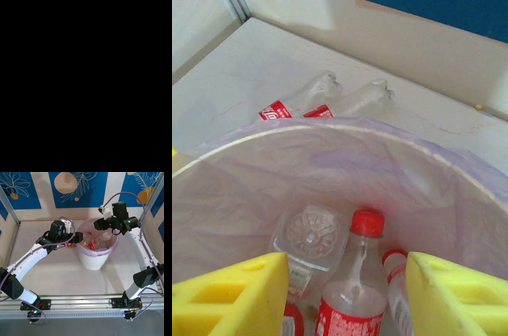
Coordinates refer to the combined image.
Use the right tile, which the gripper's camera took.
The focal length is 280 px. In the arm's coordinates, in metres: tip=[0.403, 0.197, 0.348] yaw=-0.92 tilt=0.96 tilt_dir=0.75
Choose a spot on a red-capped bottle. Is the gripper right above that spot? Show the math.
Red-capped bottle: at (359, 280)
Where the gripper would land: (373, 294)
Gap right in the picture ≈ -0.012 m
Gap up in the picture ≈ 0.011 m
Picture right, in the arm's axes = (cos(yaw), sin(yaw)) = (cos(-0.92), sin(-0.92)) = (0.606, -0.796)
Picture up, in the arm's axes = (-sin(yaw), cos(yaw)) = (0.796, 0.606)
Move = gap right * picture right + gap up * picture up = -0.012 * (0.606, -0.796) + 0.011 * (0.796, 0.606) = (0.001, 0.016) m
Target = tip + move = (0.403, 0.197) + (0.001, 0.016) = (0.404, 0.213) m
Length of the move = sqrt(0.001^2 + 0.016^2) = 0.016 m
Lined up (within 0.02 m)? 0.016 < 0.02, so yes
